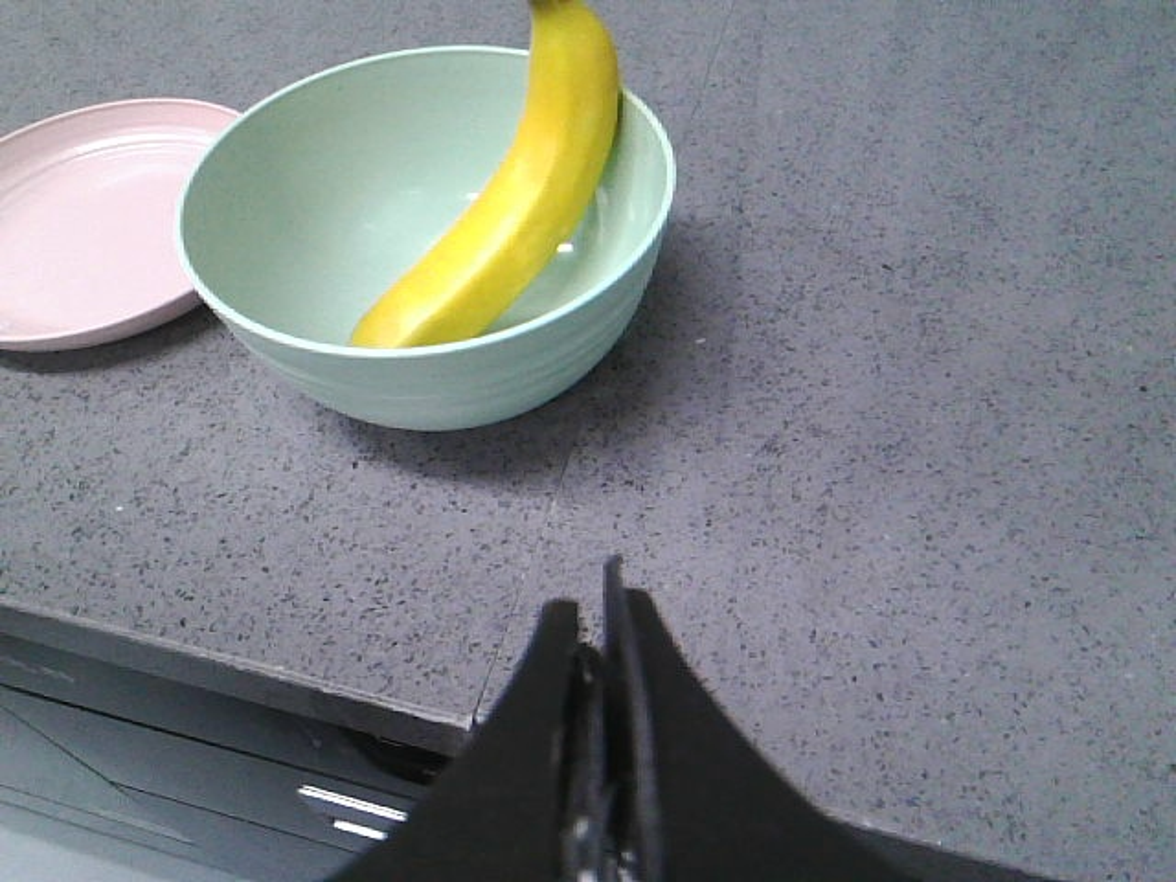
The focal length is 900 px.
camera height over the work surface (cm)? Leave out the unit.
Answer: 31
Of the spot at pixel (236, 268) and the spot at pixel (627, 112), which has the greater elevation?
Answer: spot at pixel (627, 112)
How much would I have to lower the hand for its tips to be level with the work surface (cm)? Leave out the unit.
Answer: 20
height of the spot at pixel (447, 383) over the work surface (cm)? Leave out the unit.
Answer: 8
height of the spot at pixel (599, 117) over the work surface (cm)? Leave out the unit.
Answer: 10
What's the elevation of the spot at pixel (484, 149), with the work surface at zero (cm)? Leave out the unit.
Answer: 5
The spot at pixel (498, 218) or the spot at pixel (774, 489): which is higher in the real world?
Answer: spot at pixel (498, 218)
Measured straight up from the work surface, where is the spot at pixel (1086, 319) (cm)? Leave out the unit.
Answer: 0
